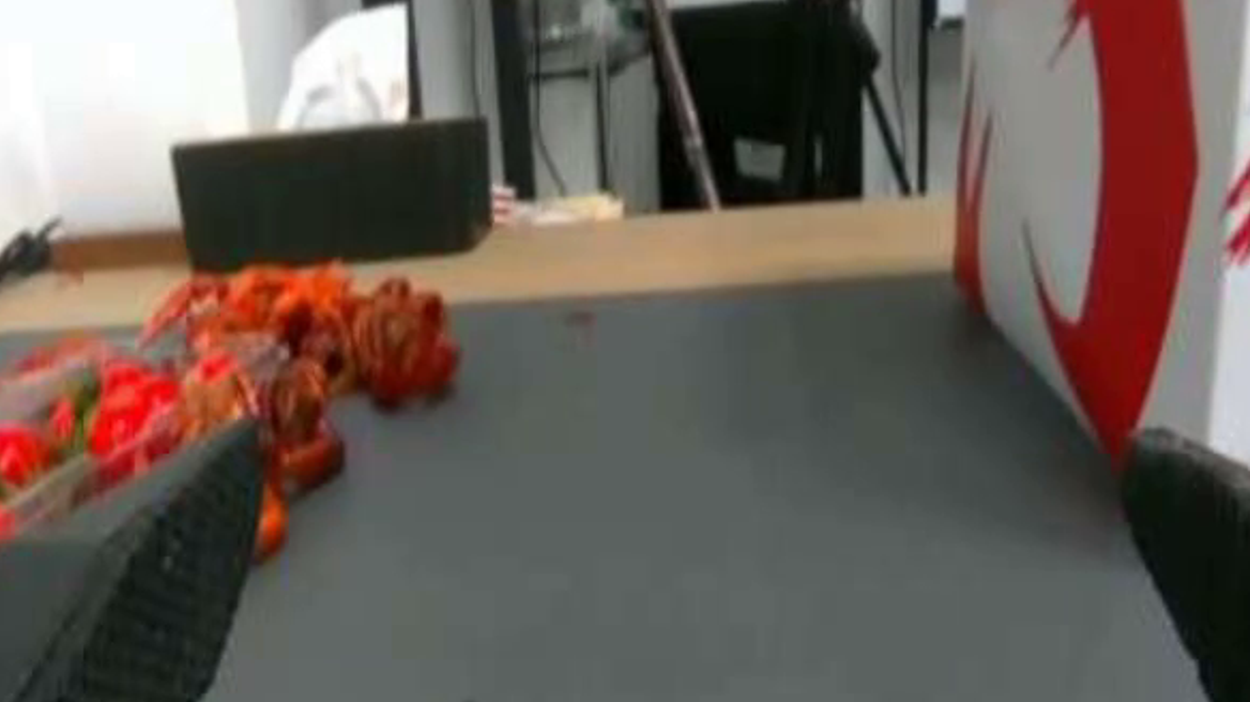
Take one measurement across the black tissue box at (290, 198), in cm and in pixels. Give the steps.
Physical size ≈ 23.7 cm
Opposite edges: (180, 207), (489, 182)
Apparent size = √((489 − 180)² + (207 − 182)²) = 310 px
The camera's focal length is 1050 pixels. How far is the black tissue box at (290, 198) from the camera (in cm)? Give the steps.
Distance = focal length × physical size / apparent size = 1050 × 23.7 / 310 = 80.3 cm
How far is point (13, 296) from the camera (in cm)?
81.6
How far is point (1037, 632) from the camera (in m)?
0.273
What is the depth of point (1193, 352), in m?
0.285
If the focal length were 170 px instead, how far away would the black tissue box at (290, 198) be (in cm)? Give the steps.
Distance = focal length × physical size / apparent size = 170 × 23.7 / 310 = 13.0 cm
